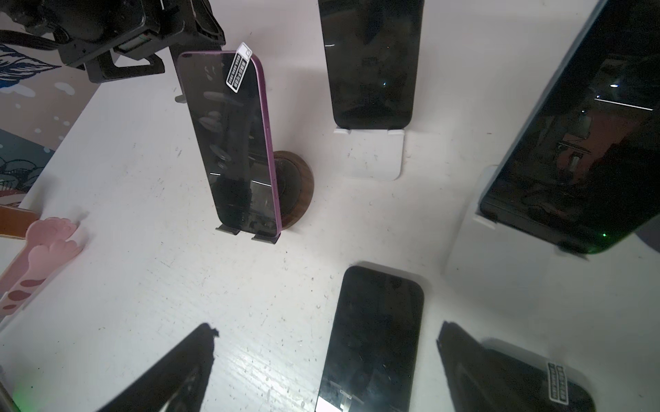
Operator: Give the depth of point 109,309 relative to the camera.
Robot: That's 11.3 inches.
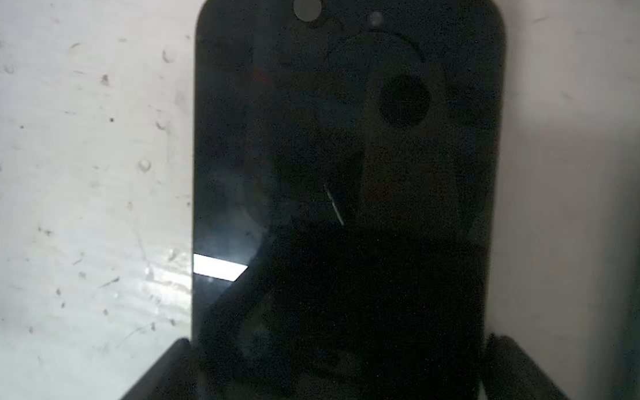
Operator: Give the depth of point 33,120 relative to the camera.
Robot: That's 4.5 inches.
